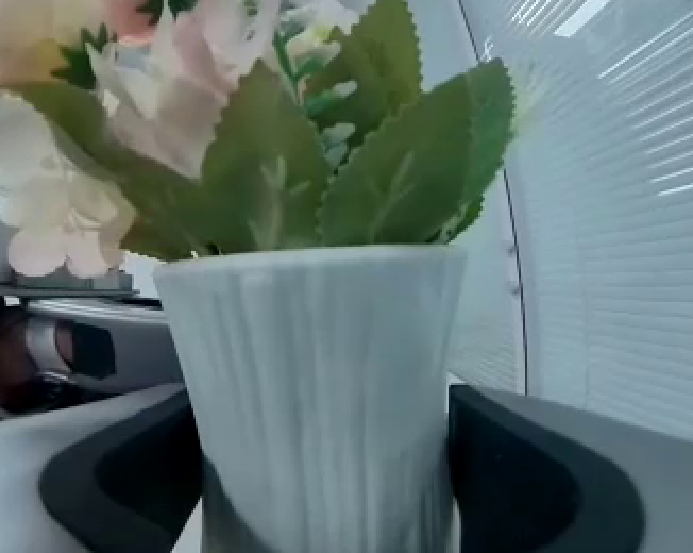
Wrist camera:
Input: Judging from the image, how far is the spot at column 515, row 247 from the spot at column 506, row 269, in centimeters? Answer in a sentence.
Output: The straight-line distance between the spot at column 515, row 247 and the spot at column 506, row 269 is 6.1 cm.
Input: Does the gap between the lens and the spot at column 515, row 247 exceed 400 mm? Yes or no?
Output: yes
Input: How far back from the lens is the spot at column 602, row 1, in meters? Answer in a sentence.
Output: From the viewpoint of this photo, the spot at column 602, row 1 is 0.324 m away.
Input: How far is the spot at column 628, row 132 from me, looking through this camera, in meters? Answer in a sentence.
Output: The spot at column 628, row 132 has a depth from the camera of 0.375 m.
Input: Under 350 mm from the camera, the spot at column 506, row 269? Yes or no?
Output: no
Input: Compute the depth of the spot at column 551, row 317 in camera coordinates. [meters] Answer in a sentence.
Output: The camera sees the spot at column 551, row 317 at a depth of 0.625 m.
